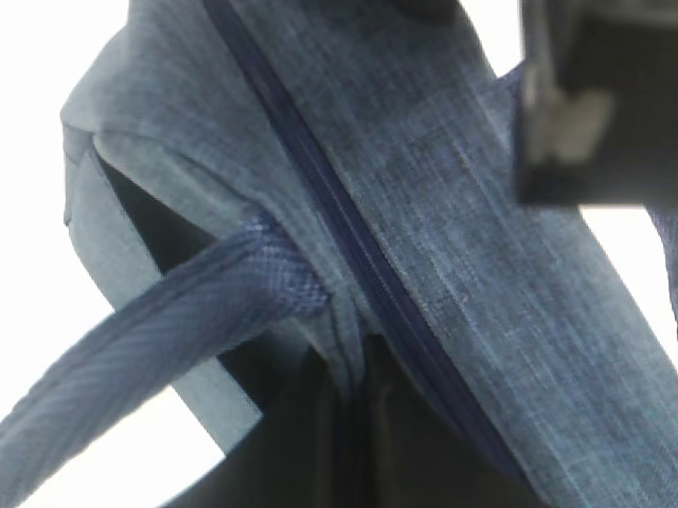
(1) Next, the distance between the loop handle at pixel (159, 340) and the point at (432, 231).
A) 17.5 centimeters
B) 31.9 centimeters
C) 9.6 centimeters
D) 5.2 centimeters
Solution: D) 5.2 centimeters
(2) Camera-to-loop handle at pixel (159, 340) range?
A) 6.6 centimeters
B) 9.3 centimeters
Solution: B) 9.3 centimeters
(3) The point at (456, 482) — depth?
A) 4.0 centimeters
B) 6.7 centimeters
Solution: B) 6.7 centimeters
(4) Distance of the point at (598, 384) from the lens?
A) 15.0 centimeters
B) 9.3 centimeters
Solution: B) 9.3 centimeters
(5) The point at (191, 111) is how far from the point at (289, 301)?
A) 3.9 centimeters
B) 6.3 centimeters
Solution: A) 3.9 centimeters
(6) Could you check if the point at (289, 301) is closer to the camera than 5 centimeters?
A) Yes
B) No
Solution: B) No
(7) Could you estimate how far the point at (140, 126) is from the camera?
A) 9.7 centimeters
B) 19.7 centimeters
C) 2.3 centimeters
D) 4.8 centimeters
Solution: A) 9.7 centimeters
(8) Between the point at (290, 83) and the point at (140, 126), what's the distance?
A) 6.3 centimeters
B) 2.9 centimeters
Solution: B) 2.9 centimeters
